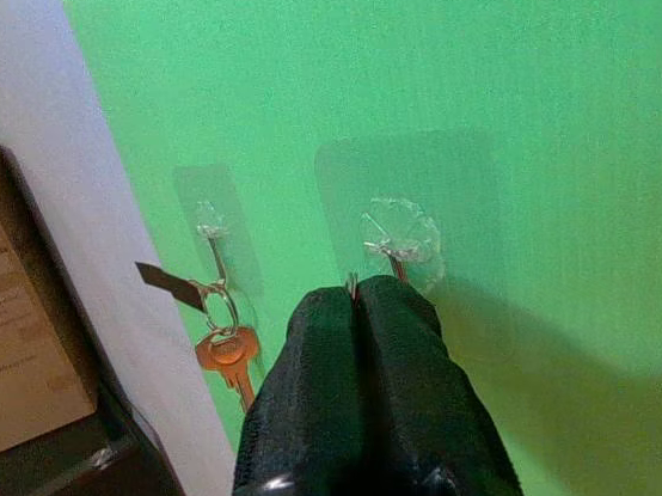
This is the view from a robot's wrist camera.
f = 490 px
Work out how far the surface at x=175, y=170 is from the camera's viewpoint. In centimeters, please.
20.6 cm
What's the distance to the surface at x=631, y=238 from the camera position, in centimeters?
7.8 cm
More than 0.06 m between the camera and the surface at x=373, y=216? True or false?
true
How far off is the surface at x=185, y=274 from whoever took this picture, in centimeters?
24.9 cm
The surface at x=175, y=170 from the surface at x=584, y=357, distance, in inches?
6.7 in
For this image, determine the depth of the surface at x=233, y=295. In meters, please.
0.210 m
